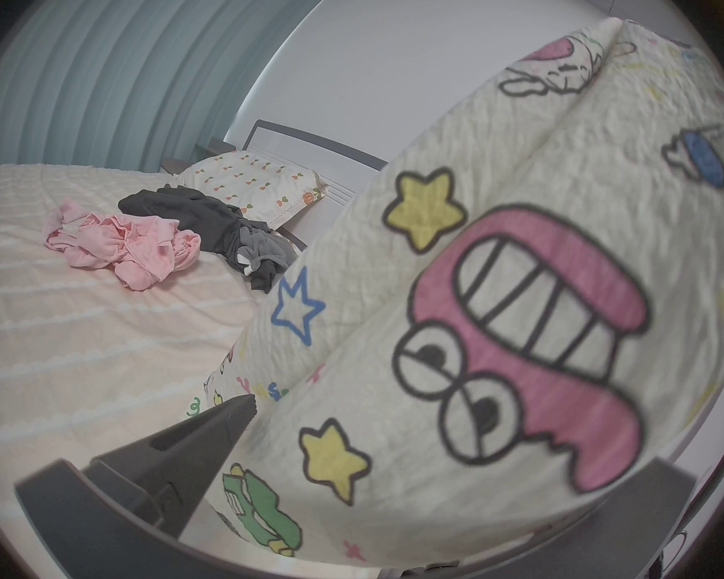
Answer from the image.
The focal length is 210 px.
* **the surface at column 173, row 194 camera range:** 36.2 centimetres
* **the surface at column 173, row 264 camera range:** 28.1 centimetres
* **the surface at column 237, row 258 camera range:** 47.2 centimetres
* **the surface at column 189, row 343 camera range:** 24.4 centimetres
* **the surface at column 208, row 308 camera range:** 32.3 centimetres
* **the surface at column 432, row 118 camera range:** 61.1 centimetres
